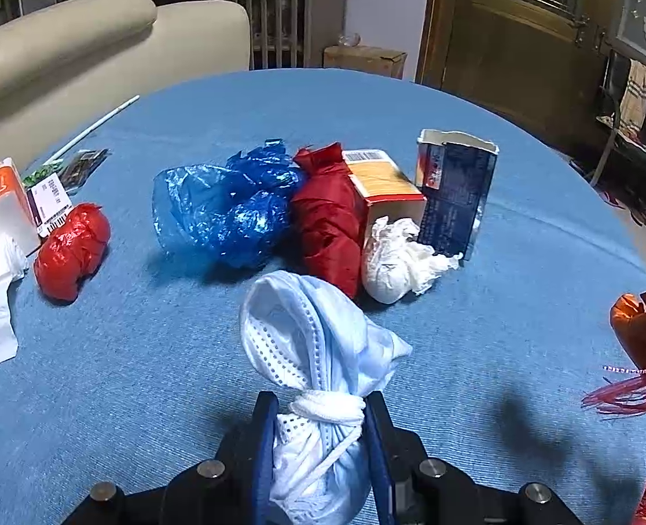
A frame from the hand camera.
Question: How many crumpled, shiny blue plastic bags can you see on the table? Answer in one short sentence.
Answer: There is one crumpled blue plastic bag on the table.

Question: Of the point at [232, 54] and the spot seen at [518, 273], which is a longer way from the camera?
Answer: The point at [232, 54].

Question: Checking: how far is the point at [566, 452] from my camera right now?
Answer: 0.159 meters.

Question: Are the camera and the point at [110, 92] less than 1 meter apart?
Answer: Yes.

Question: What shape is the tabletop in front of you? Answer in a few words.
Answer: Round

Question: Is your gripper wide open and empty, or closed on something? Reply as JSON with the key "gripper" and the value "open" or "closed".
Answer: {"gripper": "closed"}

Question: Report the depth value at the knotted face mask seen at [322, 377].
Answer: 0.101 meters.

